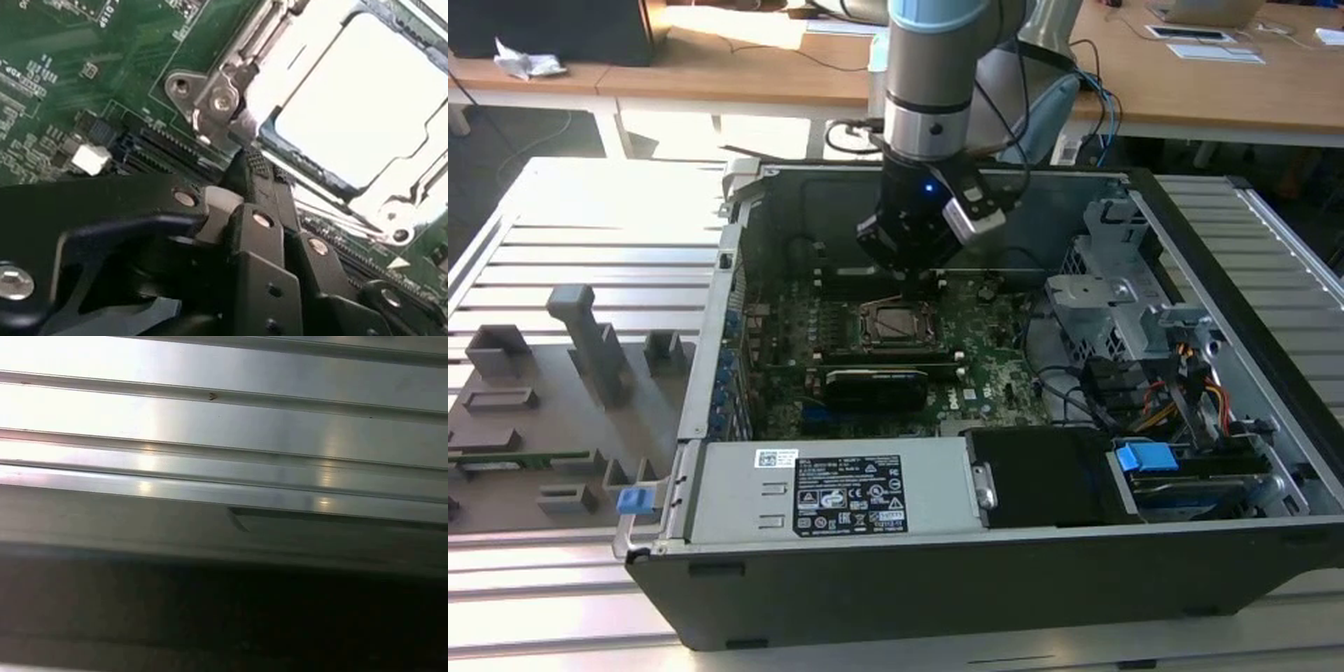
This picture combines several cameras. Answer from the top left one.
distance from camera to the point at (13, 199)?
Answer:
around 3.4 in
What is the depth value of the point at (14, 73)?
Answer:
around 6.3 in
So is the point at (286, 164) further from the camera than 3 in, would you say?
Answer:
yes
